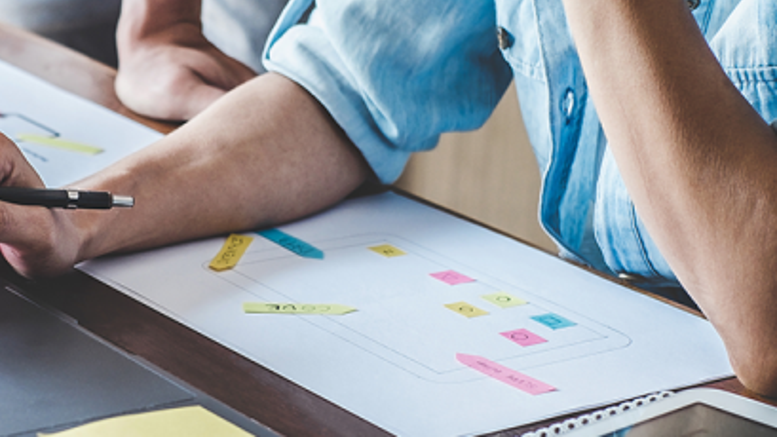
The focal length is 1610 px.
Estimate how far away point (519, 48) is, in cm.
77.5
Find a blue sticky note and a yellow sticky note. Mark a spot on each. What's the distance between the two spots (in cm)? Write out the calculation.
Blue sticky note: at (291, 244), depth ≈ 72.6 cm
Yellow sticky note: at (297, 308), depth ≈ 65.2 cm
Gap across the image ≈ 2.4 cm
Depth gap = 72.6 - 65.2 = 7.4 cm
Straight-line distance = √(gap across the image² + depth gap²) = √(2.4² + 7.4²) = 7.8 cm
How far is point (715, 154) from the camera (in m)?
0.621
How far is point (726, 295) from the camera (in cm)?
62.9
